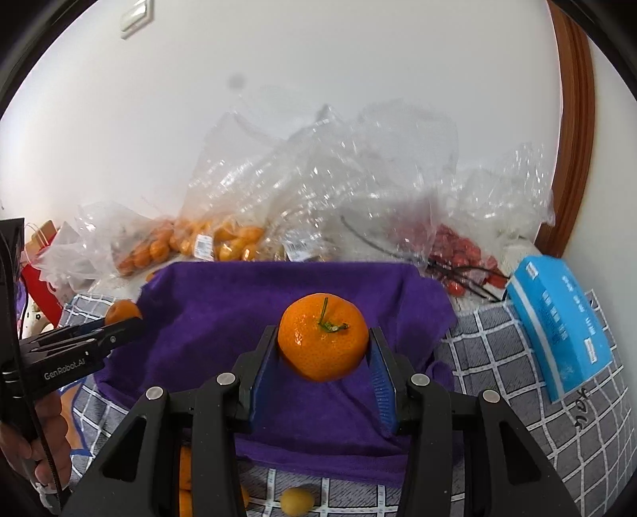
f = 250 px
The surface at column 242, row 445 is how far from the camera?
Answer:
Close to 13.3 centimeters.
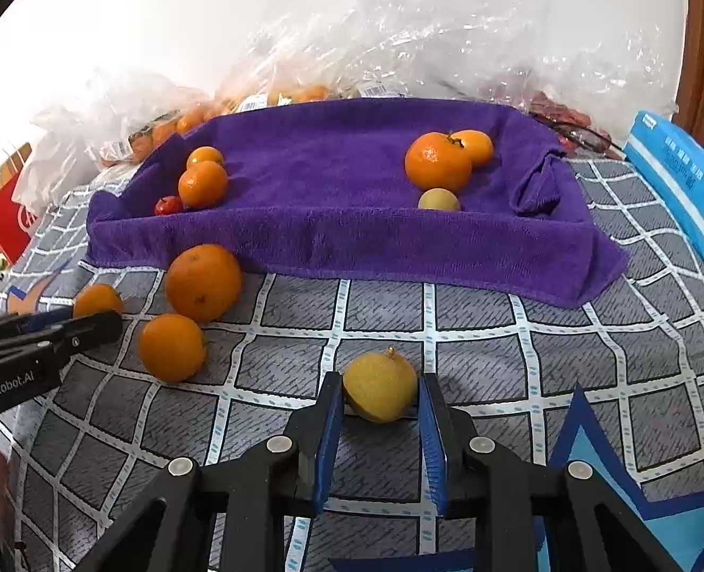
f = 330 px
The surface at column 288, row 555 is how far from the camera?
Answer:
Close to 8.1 centimeters.
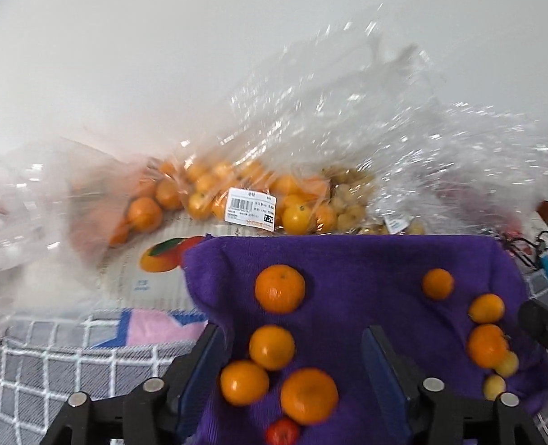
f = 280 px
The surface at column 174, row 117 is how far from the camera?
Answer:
Close to 31.3 centimeters.
